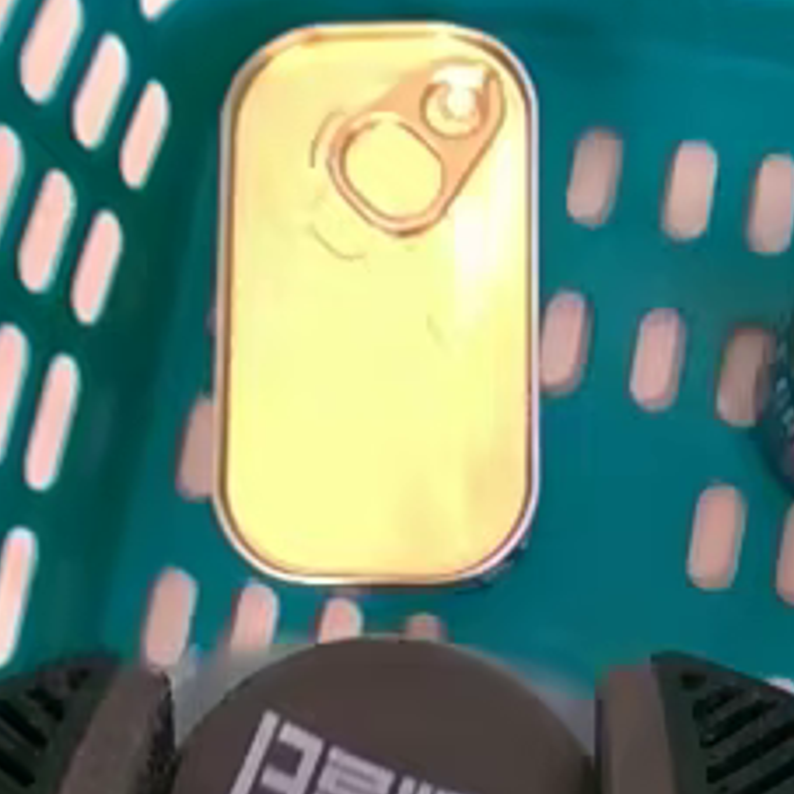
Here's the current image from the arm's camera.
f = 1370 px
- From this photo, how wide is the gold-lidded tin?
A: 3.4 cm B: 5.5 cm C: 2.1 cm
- B
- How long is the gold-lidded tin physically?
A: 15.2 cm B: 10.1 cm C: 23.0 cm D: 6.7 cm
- B
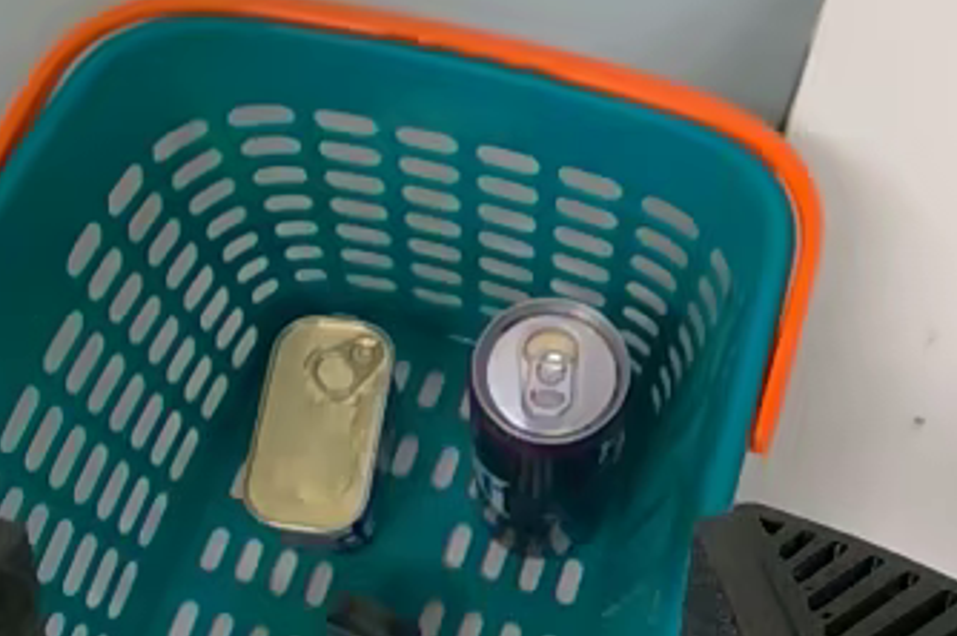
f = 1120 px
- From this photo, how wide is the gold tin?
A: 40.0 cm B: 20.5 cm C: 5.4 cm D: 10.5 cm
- C
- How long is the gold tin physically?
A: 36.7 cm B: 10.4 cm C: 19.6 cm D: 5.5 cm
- B
